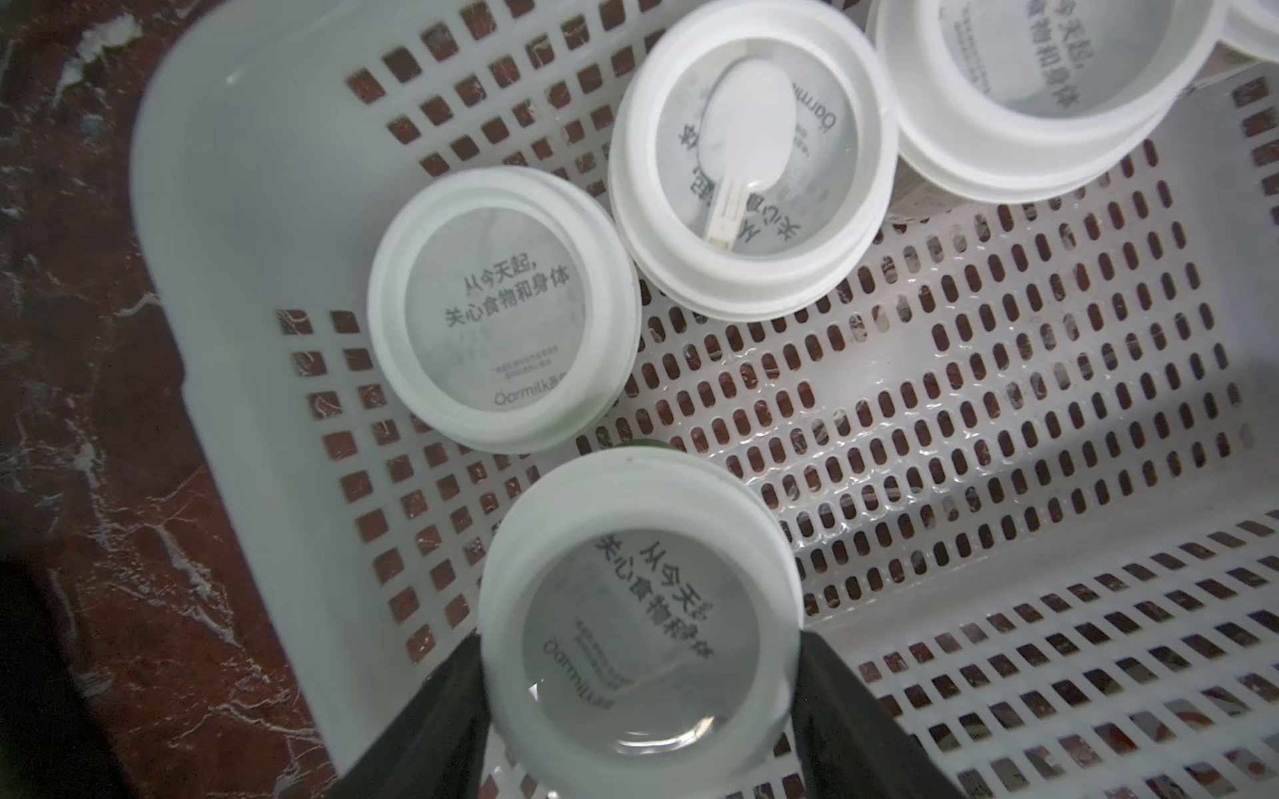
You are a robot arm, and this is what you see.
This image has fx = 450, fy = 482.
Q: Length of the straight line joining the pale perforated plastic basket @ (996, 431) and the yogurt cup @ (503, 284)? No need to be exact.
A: 20 centimetres
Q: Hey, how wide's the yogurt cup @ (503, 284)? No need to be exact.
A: 7 centimetres
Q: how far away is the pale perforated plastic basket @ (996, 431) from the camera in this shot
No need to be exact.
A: 18 centimetres
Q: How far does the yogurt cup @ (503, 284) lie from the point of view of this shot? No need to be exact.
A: 12 centimetres
